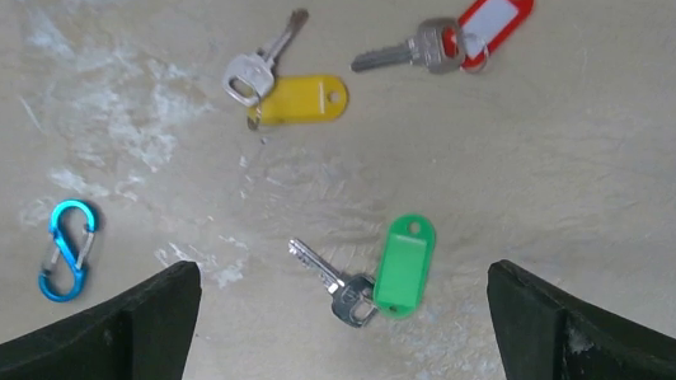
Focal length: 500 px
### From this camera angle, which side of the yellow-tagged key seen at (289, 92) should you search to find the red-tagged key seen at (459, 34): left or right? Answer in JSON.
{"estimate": "right"}

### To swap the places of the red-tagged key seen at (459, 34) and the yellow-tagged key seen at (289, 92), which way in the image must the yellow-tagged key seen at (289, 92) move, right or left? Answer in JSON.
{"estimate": "right"}

